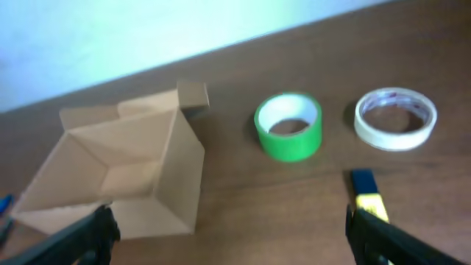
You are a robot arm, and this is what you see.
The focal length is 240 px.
**What is the distance that the fingertips are from the white tape roll near (402,98)?
A: 71.2 centimeters
B: 35.0 centimeters**
B

**Lateral shift needed to align the end effector with the cardboard near (123,162)?
A: 19.5 centimeters to the right
B: 19.5 centimeters to the left**
B

**Could you estimate how far the green tape roll near (291,147) is from the fingertips of the gripper?
A: 44.8 centimeters
B: 23.0 centimeters**
B

**Given the gripper's current pointing direction, how far ahead of the fingertips is the cardboard near (123,162)?
A: 13.8 centimeters
B: 6.6 centimeters
C: 28.5 centimeters**
C

